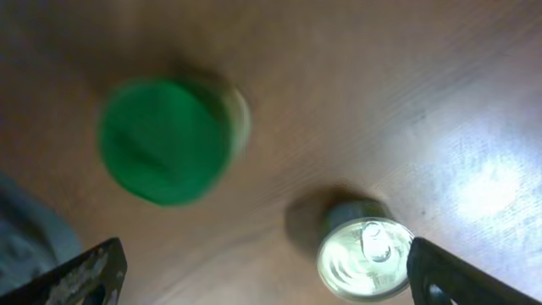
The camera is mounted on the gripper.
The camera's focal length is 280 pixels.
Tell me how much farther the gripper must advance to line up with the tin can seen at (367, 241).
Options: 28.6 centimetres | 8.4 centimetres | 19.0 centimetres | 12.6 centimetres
8.4 centimetres
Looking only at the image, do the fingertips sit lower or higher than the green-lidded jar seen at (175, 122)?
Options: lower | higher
lower
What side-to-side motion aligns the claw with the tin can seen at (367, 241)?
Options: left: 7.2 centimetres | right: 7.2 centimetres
right: 7.2 centimetres
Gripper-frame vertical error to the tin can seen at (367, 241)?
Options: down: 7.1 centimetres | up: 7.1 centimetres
down: 7.1 centimetres
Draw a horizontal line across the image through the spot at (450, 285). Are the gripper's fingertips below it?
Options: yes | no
no
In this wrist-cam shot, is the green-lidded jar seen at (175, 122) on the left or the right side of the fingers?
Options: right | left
left
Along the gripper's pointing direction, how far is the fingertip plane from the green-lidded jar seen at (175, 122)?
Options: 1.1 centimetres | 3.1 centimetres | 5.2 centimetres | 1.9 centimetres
5.2 centimetres
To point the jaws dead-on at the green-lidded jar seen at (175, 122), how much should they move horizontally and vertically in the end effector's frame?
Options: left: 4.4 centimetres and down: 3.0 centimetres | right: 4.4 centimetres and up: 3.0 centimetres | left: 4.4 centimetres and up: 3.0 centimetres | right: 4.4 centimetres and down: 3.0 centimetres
left: 4.4 centimetres and up: 3.0 centimetres
